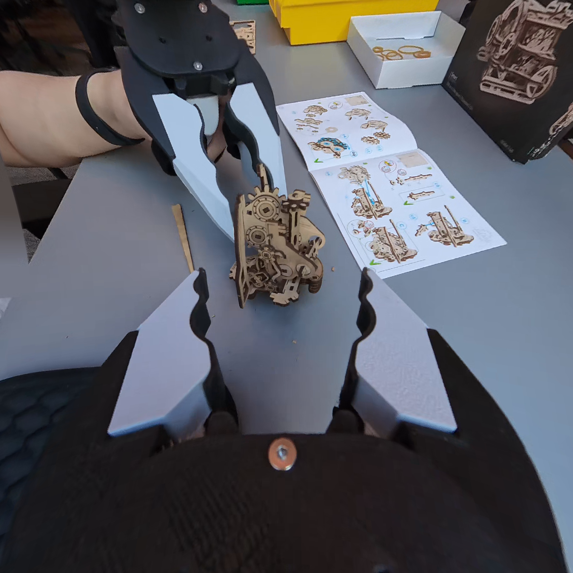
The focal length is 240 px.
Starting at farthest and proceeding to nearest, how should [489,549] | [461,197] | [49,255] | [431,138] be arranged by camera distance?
1. [431,138]
2. [461,197]
3. [49,255]
4. [489,549]

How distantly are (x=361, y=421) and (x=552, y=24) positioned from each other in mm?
394

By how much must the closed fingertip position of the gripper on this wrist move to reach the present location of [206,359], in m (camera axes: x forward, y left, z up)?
(-0.077, 0.024, -0.036)

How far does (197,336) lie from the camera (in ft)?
0.282

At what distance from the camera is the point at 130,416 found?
0.061 metres

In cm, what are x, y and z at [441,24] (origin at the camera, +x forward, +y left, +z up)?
(43.2, -27.8, 47.0)

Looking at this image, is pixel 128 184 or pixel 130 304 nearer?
pixel 130 304

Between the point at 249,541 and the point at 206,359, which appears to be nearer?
the point at 249,541

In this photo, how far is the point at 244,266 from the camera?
0.159m

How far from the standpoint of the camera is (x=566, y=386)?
16.4cm

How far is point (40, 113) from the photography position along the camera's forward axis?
259mm

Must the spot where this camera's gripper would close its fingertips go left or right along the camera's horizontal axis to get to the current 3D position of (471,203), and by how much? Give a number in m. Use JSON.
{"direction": "right", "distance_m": 0.193}

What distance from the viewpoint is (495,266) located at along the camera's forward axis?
0.695 feet

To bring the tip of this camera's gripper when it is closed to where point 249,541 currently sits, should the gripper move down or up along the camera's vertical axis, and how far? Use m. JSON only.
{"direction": "down", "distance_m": 0.055}

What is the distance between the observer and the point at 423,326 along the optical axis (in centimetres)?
8.8

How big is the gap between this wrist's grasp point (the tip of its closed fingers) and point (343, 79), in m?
0.399

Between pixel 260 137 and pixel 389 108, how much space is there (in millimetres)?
271

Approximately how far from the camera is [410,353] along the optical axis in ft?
0.255

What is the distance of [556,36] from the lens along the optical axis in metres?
0.224

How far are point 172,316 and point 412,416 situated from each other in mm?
85

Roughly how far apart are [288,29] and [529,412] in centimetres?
64.2

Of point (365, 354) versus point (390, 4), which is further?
point (390, 4)

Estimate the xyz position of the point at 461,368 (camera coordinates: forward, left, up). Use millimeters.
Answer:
(73, -53, -25)

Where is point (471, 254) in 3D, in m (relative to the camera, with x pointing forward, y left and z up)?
(0.218, -0.168, 0.029)

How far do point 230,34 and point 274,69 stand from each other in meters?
0.297

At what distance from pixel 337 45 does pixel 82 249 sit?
0.548 metres

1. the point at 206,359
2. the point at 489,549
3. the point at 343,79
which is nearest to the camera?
the point at 489,549
